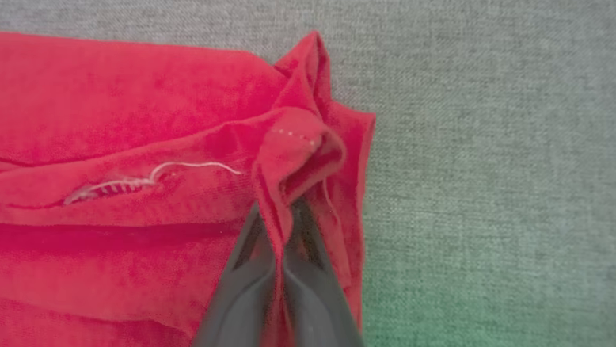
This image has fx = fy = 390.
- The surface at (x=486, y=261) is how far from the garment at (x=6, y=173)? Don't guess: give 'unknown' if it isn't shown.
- 5.4 inches
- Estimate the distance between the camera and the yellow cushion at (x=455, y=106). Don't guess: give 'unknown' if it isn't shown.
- unknown
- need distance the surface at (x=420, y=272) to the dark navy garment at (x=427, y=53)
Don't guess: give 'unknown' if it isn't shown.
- unknown
